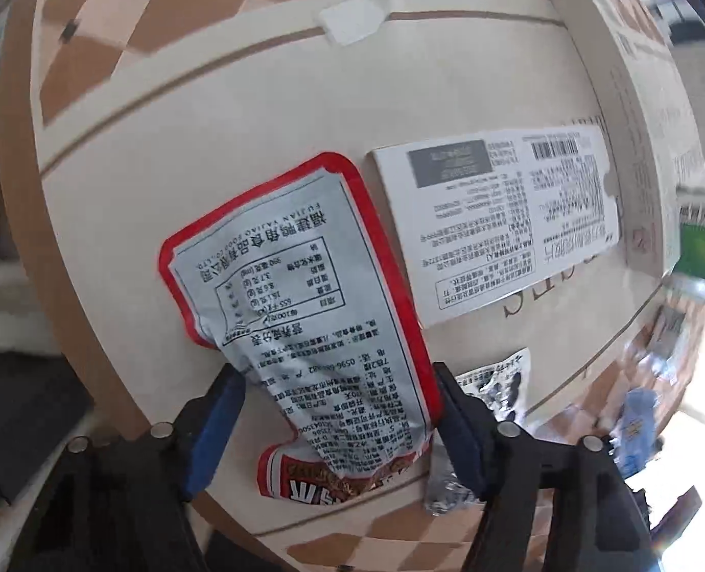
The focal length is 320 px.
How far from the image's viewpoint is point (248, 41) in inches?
3.85

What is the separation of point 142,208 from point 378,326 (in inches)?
4.01

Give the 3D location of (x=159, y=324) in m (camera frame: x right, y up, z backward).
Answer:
(-0.080, -0.016, -0.113)

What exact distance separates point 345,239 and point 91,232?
0.110 metres

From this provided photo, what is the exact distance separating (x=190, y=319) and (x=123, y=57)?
0.414ft

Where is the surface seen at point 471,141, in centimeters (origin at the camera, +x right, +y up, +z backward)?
(5.1, 6.0, -11.6)

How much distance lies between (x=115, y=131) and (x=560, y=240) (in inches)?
8.43

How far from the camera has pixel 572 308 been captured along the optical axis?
164 millimetres

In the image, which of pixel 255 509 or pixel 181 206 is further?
pixel 255 509

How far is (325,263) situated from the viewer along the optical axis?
0.088 meters

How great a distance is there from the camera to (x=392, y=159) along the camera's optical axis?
111mm

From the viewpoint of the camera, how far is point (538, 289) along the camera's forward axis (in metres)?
0.153

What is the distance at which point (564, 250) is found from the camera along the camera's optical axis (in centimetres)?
13.6

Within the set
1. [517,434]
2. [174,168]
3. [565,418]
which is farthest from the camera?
[565,418]

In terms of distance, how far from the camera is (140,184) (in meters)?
0.100

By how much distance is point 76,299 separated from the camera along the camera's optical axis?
3.97 inches

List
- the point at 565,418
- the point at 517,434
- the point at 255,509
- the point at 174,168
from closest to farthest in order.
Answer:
1. the point at 517,434
2. the point at 174,168
3. the point at 255,509
4. the point at 565,418

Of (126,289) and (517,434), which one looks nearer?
(517,434)

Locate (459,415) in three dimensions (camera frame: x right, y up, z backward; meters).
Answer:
(0.034, -0.040, -0.088)

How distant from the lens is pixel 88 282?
0.101 meters

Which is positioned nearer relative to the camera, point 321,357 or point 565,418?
point 321,357

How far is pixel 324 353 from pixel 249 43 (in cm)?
12.8

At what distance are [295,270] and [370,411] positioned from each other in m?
0.051
